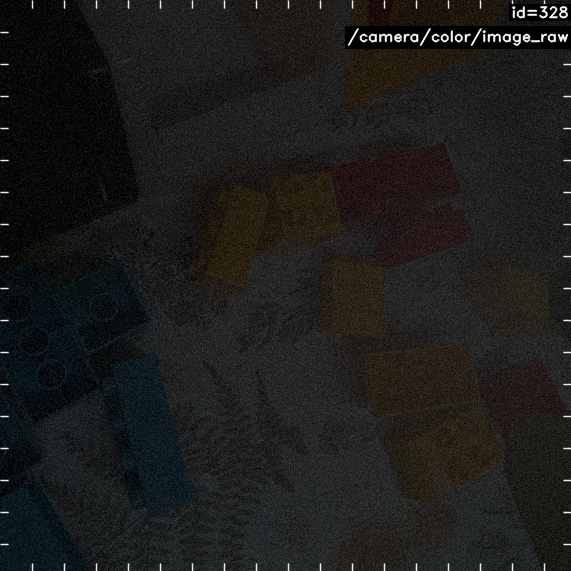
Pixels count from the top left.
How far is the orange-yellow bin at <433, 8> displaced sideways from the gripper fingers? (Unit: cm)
Right by 12.3 cm.

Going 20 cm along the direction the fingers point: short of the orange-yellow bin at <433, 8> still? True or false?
True.

